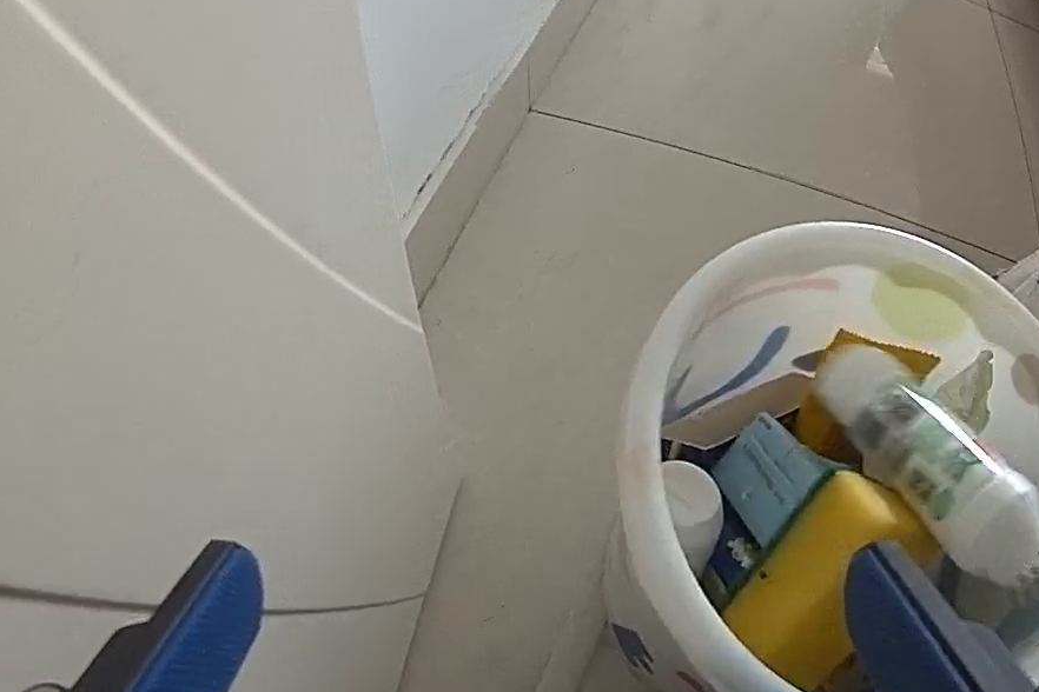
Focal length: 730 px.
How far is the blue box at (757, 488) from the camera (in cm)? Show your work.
True size ≈ 3.6 cm
Edge pixels: (735, 515), (796, 441)
Size in the image = √((796 − 735)² + (515 − 441)²) = 96 px
Depth = focal length × true size ÷ size in the image = 730 × 3.6 ÷ 96 = 27.4 cm
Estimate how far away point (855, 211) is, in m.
0.682
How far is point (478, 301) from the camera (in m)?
0.608
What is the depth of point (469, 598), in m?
0.479
